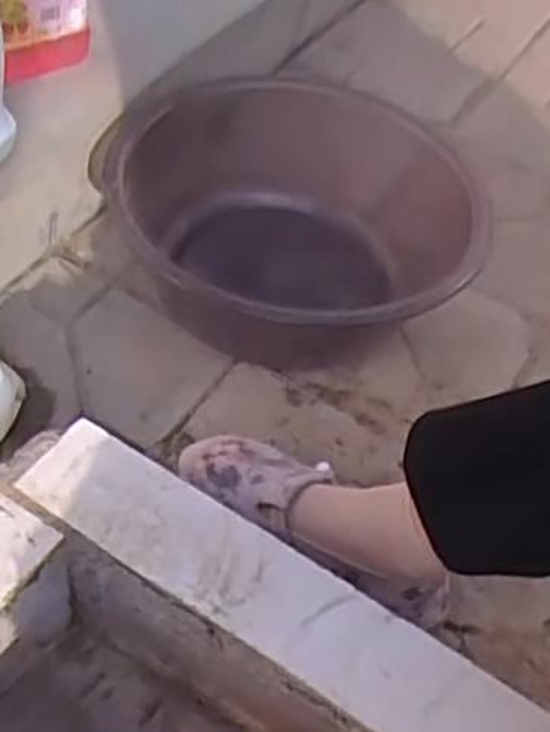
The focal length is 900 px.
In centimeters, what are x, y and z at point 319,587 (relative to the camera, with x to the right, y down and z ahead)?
(2.9, 14.9, 59.2)

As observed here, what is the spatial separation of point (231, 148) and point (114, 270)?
19.8 cm

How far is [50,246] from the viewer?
3.047ft

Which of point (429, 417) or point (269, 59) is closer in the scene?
point (429, 417)

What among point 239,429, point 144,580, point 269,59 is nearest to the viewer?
point 144,580

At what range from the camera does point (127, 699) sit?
0.636 meters

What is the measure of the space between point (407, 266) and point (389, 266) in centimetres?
2.0

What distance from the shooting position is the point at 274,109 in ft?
3.268

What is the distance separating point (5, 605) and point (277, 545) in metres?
0.184

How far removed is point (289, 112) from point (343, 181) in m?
0.095

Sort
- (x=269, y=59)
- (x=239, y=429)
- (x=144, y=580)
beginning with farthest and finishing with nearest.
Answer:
(x=269, y=59), (x=239, y=429), (x=144, y=580)

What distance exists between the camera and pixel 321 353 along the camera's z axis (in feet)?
3.075

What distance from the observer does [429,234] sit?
1.046m

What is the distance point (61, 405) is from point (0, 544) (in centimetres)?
25.2

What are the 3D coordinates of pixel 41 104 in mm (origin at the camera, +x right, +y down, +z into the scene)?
(-227, -249, 881)

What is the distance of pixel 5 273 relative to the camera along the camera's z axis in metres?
0.896

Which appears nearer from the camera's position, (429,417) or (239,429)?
(429,417)

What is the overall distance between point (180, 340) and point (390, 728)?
463mm

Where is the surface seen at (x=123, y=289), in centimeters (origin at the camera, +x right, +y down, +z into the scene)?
(-15.5, -7.6, 91.0)

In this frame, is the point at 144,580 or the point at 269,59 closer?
the point at 144,580

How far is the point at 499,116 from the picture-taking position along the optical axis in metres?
1.277

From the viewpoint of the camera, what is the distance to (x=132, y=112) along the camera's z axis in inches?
34.96

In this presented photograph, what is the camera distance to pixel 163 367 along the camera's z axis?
851 millimetres
